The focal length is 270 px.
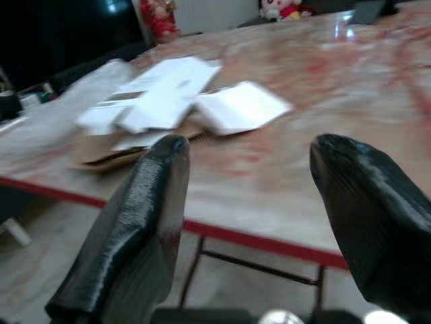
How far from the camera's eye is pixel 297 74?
0.44m

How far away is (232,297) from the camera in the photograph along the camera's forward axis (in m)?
0.89

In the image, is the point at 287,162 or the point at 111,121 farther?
the point at 111,121

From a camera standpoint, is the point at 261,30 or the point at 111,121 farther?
the point at 261,30

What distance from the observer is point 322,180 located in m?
0.09

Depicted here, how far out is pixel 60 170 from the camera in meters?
0.34

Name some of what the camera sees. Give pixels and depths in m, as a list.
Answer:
- white packet [243,107]: 0.336 m
- box [162,91]: 0.382 m

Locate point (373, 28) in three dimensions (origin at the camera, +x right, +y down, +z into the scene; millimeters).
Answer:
(350, -283, 585)

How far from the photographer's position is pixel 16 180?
34.9 centimetres

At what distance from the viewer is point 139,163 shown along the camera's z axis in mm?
71

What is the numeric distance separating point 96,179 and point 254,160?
173 millimetres

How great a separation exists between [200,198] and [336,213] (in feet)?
0.54

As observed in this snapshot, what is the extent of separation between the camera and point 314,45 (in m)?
0.56

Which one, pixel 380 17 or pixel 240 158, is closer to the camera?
pixel 240 158

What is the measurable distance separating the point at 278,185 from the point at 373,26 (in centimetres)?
57.6

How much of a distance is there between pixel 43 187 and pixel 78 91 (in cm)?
14.5

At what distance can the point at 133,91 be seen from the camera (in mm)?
374

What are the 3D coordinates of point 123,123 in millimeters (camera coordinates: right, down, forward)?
(-102, -42, 314)
